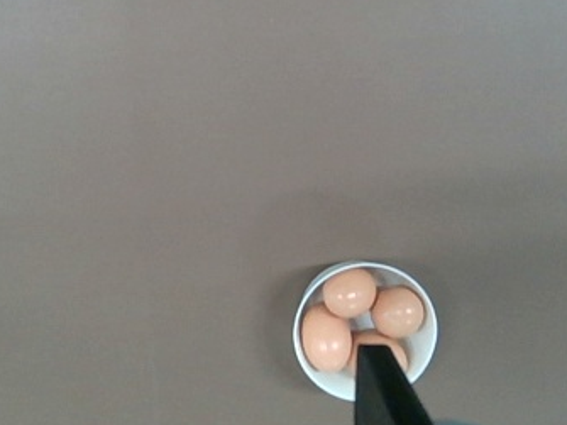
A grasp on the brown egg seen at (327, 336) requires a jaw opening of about 1.5 inches.
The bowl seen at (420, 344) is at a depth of 21.6 inches.
